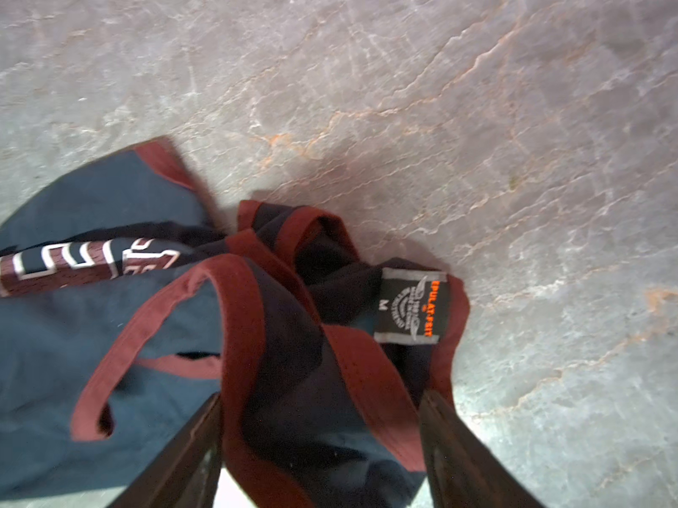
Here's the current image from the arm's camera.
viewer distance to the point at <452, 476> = 7.8 centimeters
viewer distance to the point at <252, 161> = 21.3 centimeters
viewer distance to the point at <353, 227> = 20.3 centimeters
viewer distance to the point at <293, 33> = 21.3 centimeters
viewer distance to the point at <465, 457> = 7.0 centimeters
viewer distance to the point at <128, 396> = 18.8 centimeters
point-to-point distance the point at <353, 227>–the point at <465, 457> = 14.8 centimeters
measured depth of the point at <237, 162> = 21.4 centimeters
